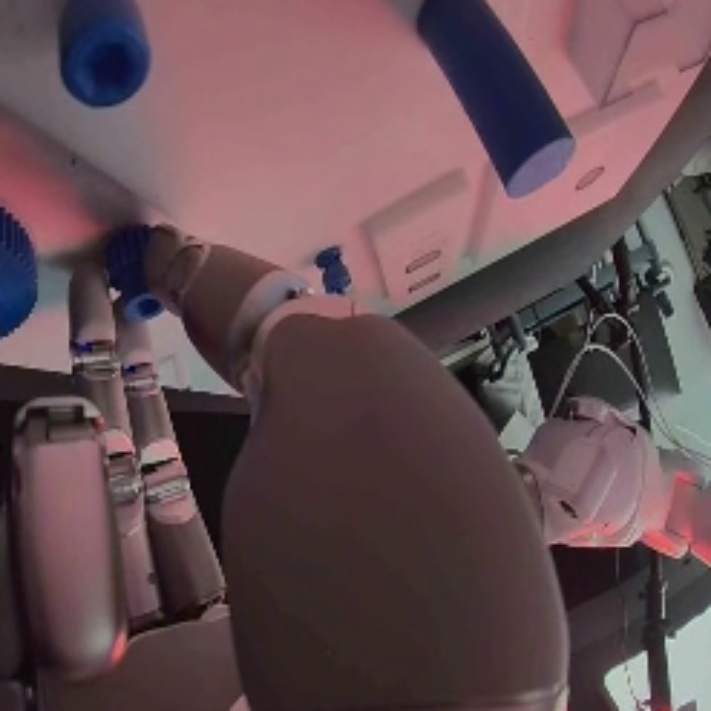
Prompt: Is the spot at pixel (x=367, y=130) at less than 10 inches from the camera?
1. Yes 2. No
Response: 1

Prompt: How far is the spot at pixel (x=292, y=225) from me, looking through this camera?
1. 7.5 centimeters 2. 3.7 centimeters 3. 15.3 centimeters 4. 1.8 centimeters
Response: 3

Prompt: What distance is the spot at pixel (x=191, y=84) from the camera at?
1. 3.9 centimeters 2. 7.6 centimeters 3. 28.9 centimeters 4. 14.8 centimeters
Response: 2

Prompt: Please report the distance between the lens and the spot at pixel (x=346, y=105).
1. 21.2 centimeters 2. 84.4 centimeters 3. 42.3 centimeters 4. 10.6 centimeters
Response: 4

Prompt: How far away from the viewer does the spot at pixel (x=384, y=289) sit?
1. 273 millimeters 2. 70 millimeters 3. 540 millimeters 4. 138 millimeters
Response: 1

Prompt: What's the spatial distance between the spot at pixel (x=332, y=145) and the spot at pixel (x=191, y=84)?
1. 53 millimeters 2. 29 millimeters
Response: 1

